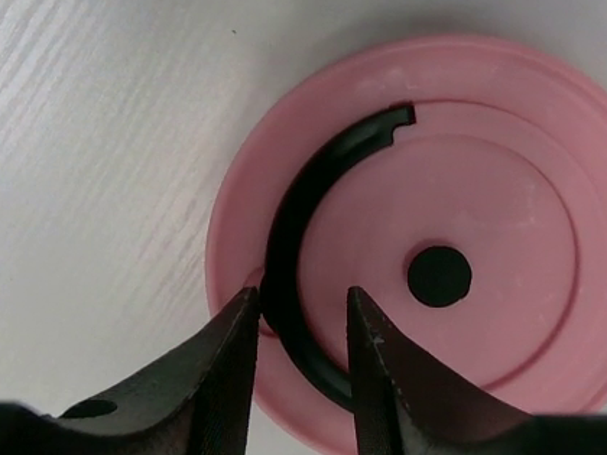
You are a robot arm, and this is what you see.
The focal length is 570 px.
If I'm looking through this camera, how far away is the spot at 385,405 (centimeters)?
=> 8.0
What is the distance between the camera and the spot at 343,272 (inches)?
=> 6.1
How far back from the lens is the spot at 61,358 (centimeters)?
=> 17.4
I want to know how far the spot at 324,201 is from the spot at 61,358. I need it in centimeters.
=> 9.5
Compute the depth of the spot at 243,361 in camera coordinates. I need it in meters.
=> 0.116
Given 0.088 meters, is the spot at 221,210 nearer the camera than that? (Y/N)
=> N
